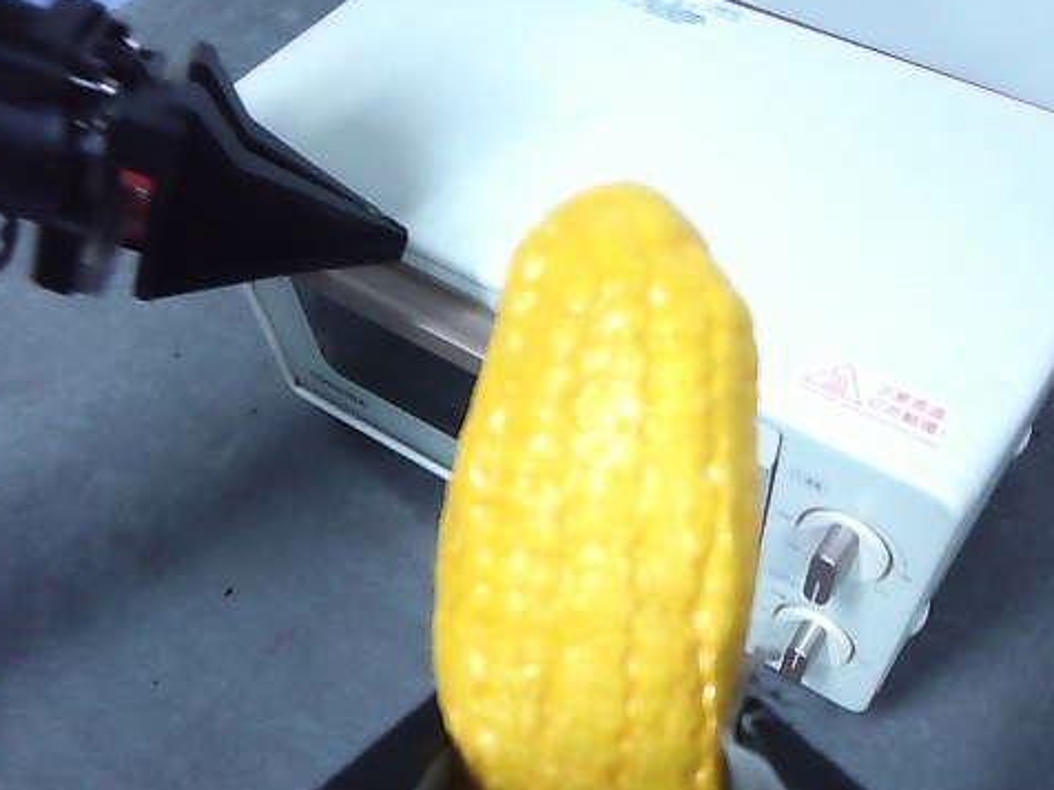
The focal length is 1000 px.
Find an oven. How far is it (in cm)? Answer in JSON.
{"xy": [798, 213], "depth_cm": 39.4}
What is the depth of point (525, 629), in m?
0.10
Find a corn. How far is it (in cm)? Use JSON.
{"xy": [598, 547], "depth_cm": 10.4}
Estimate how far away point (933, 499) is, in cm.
32.4
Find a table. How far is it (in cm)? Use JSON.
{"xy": [158, 633], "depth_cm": 52.9}
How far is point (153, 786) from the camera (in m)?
0.48
